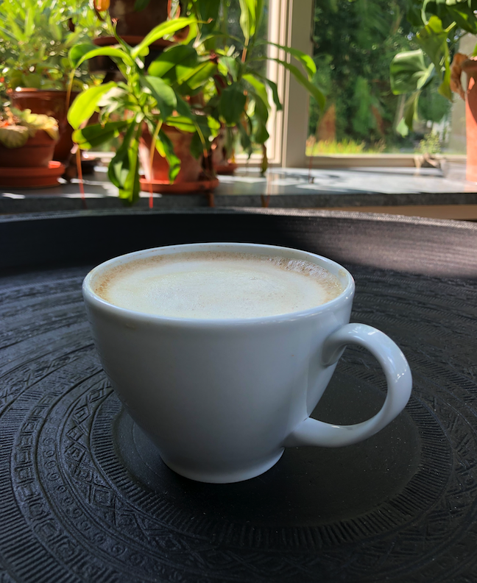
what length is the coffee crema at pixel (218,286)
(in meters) 0.101
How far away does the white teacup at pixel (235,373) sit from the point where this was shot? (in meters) 0.264
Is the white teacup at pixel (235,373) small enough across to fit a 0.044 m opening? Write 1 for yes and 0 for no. 0
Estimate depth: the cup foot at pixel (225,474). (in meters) 0.282
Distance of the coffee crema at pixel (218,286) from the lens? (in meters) 0.314
